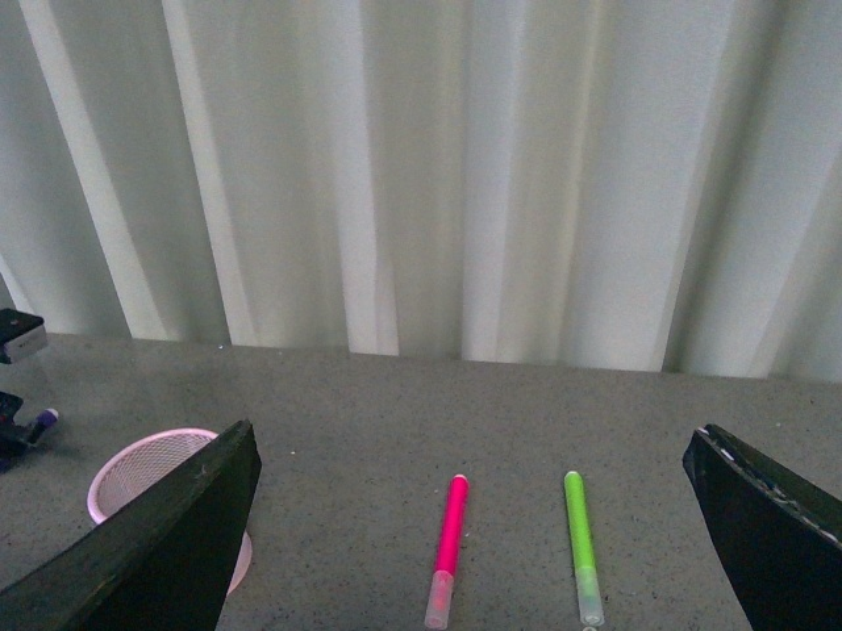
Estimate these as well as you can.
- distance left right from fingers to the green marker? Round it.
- right 5 inches
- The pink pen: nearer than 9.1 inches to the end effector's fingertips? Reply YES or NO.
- NO
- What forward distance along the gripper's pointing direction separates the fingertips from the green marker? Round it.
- ~10 inches
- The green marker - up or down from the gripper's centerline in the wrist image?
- down
